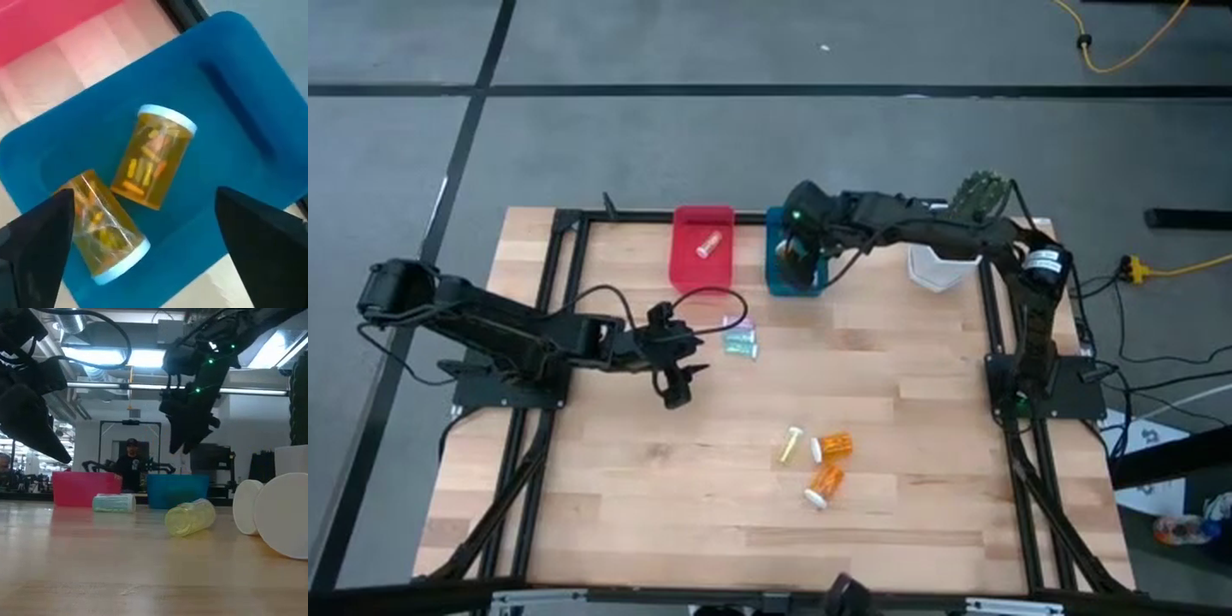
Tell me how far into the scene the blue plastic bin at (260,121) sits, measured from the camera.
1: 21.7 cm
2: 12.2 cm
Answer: 1
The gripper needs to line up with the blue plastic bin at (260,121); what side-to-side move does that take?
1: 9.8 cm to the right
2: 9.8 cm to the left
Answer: 1
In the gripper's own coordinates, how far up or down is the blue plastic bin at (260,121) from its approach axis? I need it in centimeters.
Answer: 0.4 cm up
